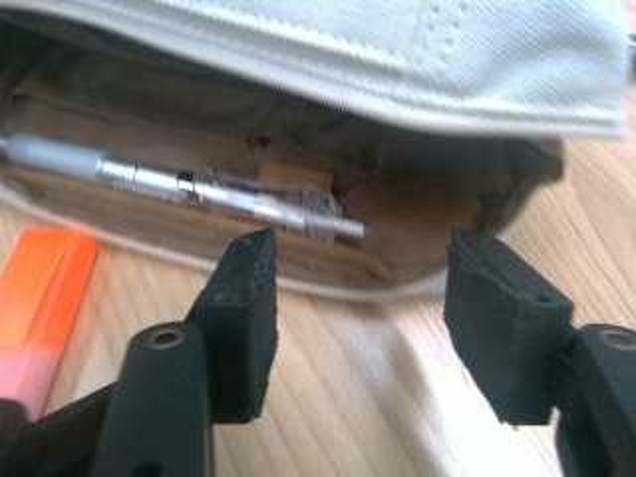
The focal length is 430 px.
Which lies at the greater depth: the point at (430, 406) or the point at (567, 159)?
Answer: The point at (567, 159)
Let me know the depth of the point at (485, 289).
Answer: 7.9 cm
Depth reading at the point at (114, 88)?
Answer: 17.9 cm
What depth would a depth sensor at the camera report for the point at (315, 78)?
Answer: 10.0 cm
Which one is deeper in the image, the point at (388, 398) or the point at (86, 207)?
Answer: The point at (86, 207)
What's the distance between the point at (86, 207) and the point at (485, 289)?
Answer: 13.8 cm
